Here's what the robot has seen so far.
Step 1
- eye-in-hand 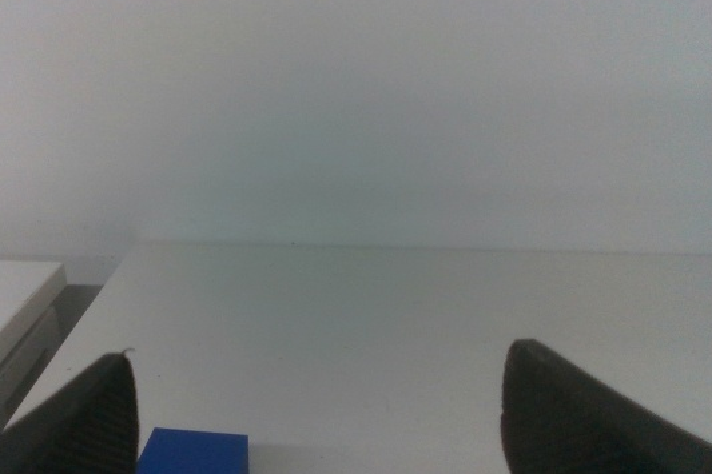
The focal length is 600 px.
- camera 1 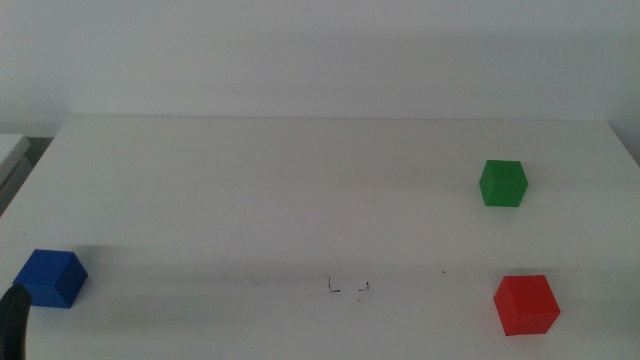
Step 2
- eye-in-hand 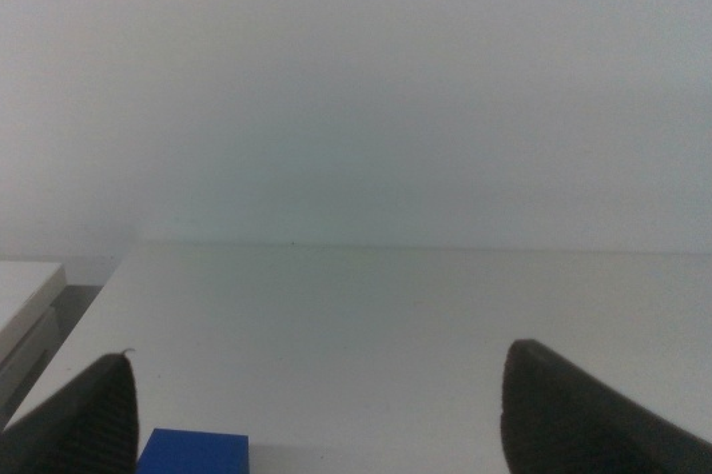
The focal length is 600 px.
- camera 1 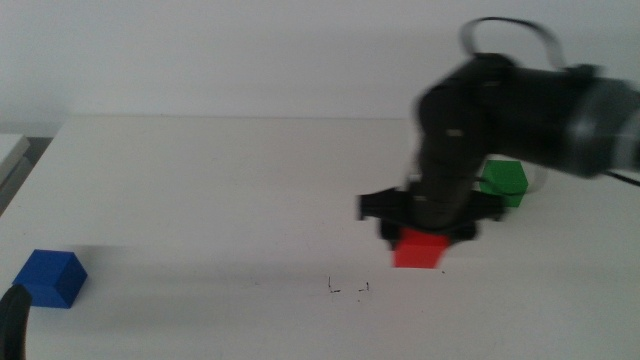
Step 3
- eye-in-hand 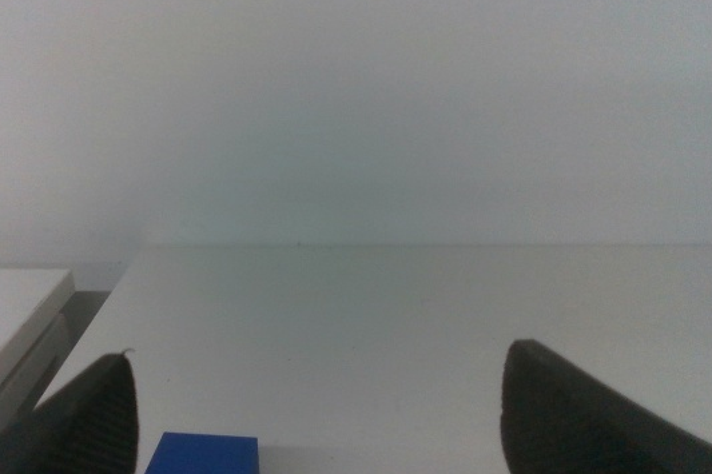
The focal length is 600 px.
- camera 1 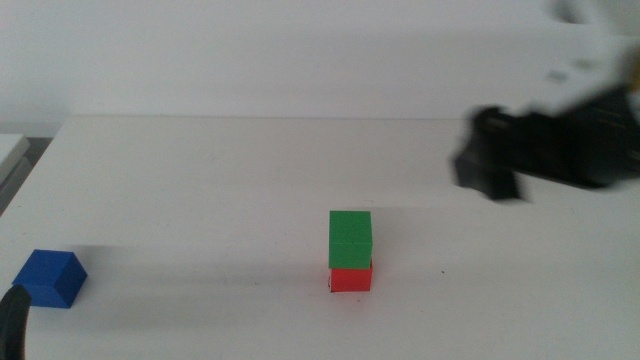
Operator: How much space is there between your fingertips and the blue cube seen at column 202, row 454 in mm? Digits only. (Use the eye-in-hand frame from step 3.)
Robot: 207
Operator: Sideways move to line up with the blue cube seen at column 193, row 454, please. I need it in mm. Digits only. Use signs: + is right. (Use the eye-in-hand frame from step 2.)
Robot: -57
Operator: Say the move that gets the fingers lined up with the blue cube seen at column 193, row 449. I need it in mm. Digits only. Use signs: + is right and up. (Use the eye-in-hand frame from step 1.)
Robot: [-58, -140]
